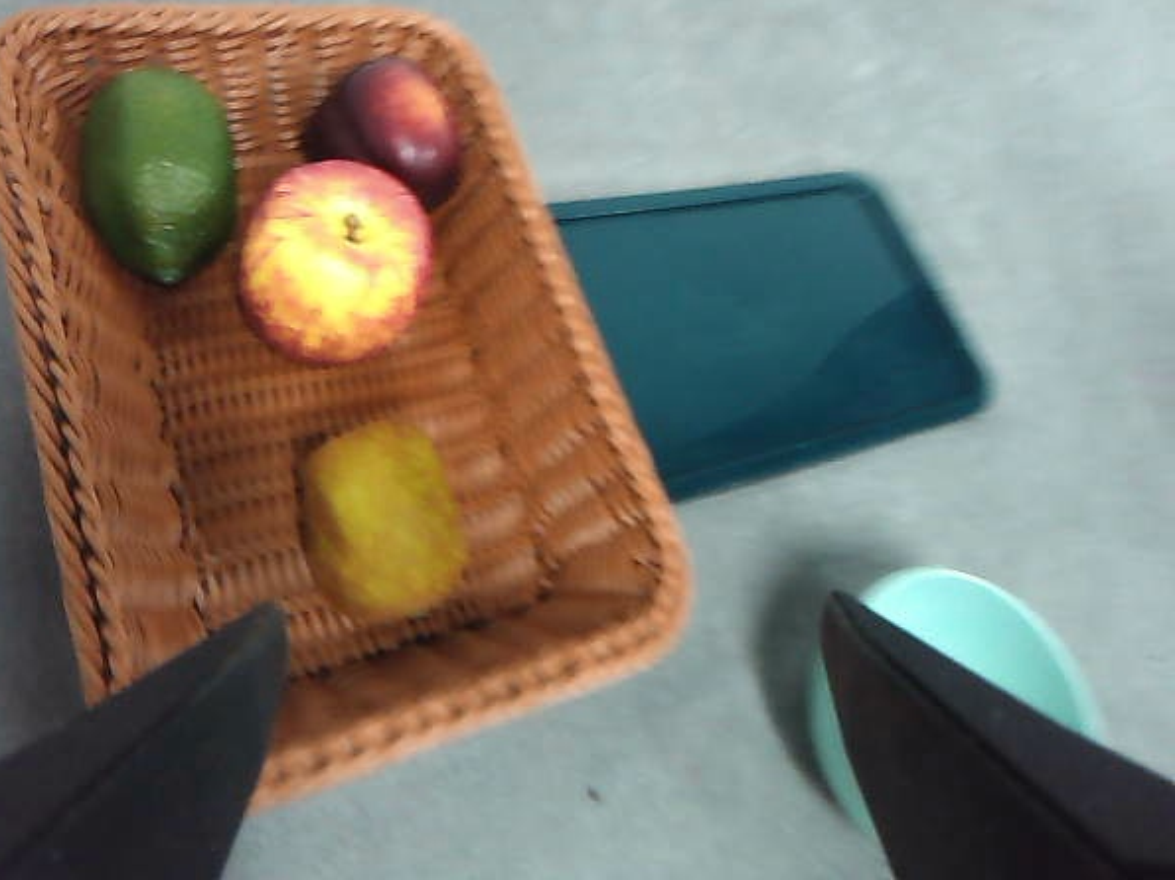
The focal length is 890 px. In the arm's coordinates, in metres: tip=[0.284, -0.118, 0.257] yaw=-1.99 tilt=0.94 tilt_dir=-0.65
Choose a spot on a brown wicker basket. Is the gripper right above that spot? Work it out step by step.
Brown wicker basket: at (605, 450)
Going straight down, the gripper lands at: (361, 822)
Offset right in the picture ≈ 0.071 m
Offset up in the picture ≈ 0.126 m
Picture right, in the arm's axes = (cos(yaw), sin(yaw)) = (cos(-1.99), sin(-1.99)) = (-0.407, -0.913)
Picture up, in the arm's axes = (-sin(yaw), cos(yaw)) = (0.913, -0.407)
Move = offset right × picture right + offset up × picture up = 0.071 × (-0.407, -0.913) + 0.126 × (0.913, -0.407) = (0.086, -0.116) m
New position = tip + move = (0.284, -0.118) + (0.086, -0.116) = (0.370, -0.234) m
Distance to move = √(0.086² + (-0.116)²) = 0.144 m
Lined up (within 0.02 m)? 0.144 ≥ 0.02, so no
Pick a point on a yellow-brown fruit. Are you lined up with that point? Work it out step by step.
Yellow-brown fruit: at (380, 517)
Going straight down, the gripper lands at: (361, 822)
Offset right in the picture ≈ -0.012 m (measured in the arm's xy plane; from this camera angle, the point appears right of the landing spot)
Offset up in the picture ≈ 0.086 m
Picture right, in the arm's axes = (cos(yaw), sin(yaw)) = (cos(-1.99), sin(-1.99)) = (-0.407, -0.913)
Picture up, in the arm's axes = (-sin(yaw), cos(yaw)) = (0.913, -0.407)
Move = offset right × picture right + offset up × picture up = -0.012 × (-0.407, -0.913) + 0.086 × (0.913, -0.407) = (0.083, -0.024) m
New position = tip + move = (0.284, -0.118) + (0.083, -0.024) = (0.367, -0.142) m
Distance to move = √(0.083² + (-0.024)²) = 0.086 m
Lined up (within 0.02 m)? 0.086 ≥ 0.02, so no
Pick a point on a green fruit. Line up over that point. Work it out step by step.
Green fruit: at (158, 170)
Going straight down, the gripper lands at: (361, 822)
Offset right in the picture ≈ -0.103 m
Offset up in the picture ≈ 0.200 m
Picture right, in the arm's axes = (cos(yaw), sin(yaw)) = (cos(-1.99), sin(-1.99)) = (-0.407, -0.913)
Picture up, in the arm's axes = (-sin(yaw), cos(yaw)) = (0.913, -0.407)
Move = offset right × picture right + offset up × picture up = -0.103 × (-0.407, -0.913) + 0.200 × (0.913, -0.407) = (0.225, 0.013) m
New position = tip + move = (0.284, -0.118) + (0.225, 0.013) = (0.509, -0.105) m
Distance to move = √(0.225² + 0.013²) = 0.225 m
Already lined up (within 0.02 m)? 0.225 ≥ 0.02, so no
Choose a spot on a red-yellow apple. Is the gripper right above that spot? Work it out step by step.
Red-yellow apple: at (336, 259)
Going straight down, the gripper lands at: (361, 822)
Offset right in the picture ≈ -0.039 m
Offset up in the picture ≈ 0.169 m
Picture right, in the arm's axes = (cos(yaw), sin(yaw)) = (cos(-1.99), sin(-1.99)) = (-0.407, -0.913)
Picture up, in the arm's axes = (-sin(yaw), cos(yaw)) = (0.913, -0.407)
Move = offset right × picture right + offset up × picture up = -0.039 × (-0.407, -0.913) + 0.169 × (0.913, -0.407) = (0.170, -0.033) m
New position = tip + move = (0.284, -0.118) + (0.170, -0.033) = (0.454, -0.151) m
Distance to move = √(0.170² + (-0.033)²) = 0.173 m
Lined up (within 0.02 m)? 0.173 ≥ 0.02, so no
